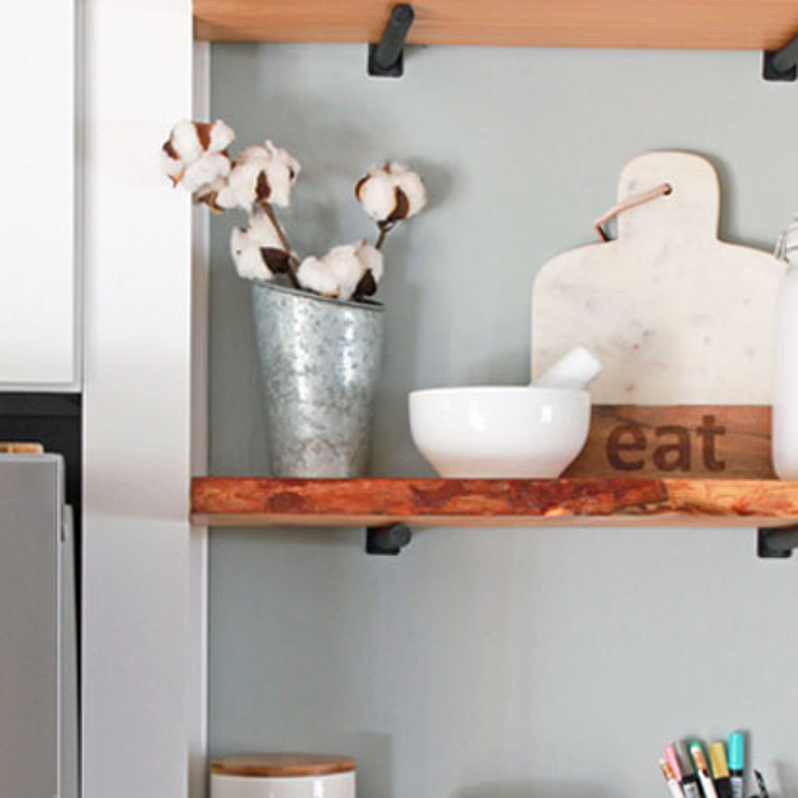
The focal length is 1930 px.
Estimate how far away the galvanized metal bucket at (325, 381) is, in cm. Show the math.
Edge pixels: (314, 295), (314, 480)
Actual size ≈ 14.2 cm
Size in the image = 480 - 295 = 185 px
Depth = focal length × actual size / size in the image = 1930 × 14.2 / 185 = 148.1 cm
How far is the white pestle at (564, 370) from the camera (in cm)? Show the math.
Edge pixels: (543, 387), (588, 349)
Actual size ≈ 4.5 cm
Size in the image = √((588 - 543)² + (387 - 349)²) = 59 px
Depth = focal length × actual size / size in the image = 1930 × 4.5 / 59 = 147.2 cm
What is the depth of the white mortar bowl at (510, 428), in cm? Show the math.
Edge pixels: (410, 432), (589, 432)
Actual size ≈ 13.3 cm
Size in the image = 589 - 410 = 179 px
Depth = focal length × actual size / size in the image = 1930 × 13.3 / 179 = 143.4 cm
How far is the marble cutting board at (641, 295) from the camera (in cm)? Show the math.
Edge pixels: (656, 152), (656, 407)
Actual size ≈ 21.1 cm
Size in the image = 407 - 152 = 255 px
Depth = focal length × actual size / size in the image = 1930 × 21.1 / 255 = 159.7 cm
